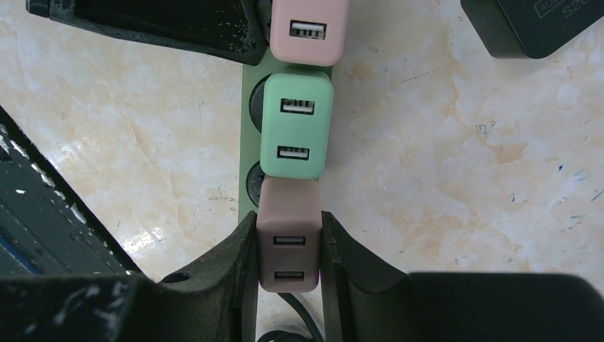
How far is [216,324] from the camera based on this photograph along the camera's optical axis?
56 mm

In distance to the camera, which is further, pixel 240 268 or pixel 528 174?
pixel 528 174

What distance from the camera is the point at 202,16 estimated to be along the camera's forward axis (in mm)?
119

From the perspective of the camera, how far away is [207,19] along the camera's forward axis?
12.0 centimetres

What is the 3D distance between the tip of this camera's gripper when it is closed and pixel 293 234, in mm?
32

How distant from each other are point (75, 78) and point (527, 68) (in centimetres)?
27.0

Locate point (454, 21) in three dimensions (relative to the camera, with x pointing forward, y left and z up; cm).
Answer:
(17.1, -8.5, 8.5)

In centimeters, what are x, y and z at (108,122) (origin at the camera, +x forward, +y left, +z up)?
(19.5, 12.3, 3.2)

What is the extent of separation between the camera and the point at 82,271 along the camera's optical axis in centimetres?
23.6

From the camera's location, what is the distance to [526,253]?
0.750ft

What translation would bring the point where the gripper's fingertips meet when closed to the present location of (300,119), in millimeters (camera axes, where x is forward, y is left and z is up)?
(-35, -3, 40)

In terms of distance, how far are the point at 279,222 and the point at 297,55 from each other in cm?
6.0

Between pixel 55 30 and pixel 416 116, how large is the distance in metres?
0.22

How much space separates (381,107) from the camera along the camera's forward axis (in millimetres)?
190

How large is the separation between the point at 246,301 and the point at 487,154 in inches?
7.34

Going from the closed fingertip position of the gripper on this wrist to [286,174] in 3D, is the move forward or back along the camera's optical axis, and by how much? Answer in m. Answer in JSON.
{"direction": "back", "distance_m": 0.027}

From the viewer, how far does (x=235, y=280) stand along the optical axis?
6.9 centimetres

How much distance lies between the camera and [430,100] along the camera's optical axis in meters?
0.19

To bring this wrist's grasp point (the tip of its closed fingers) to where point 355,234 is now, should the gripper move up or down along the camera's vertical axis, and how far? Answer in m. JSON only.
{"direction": "down", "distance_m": 0.024}

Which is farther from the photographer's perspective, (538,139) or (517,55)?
(538,139)

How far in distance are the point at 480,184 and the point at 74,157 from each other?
0.27m

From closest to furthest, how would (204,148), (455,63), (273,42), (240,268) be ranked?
1. (240,268)
2. (273,42)
3. (455,63)
4. (204,148)

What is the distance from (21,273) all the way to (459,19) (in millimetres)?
345

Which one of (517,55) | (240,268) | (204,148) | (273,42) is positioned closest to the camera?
(240,268)

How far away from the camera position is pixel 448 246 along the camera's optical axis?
0.23 meters

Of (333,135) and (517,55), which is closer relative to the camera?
(517,55)

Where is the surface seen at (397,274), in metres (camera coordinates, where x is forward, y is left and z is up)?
(0.075, -0.023, -0.025)
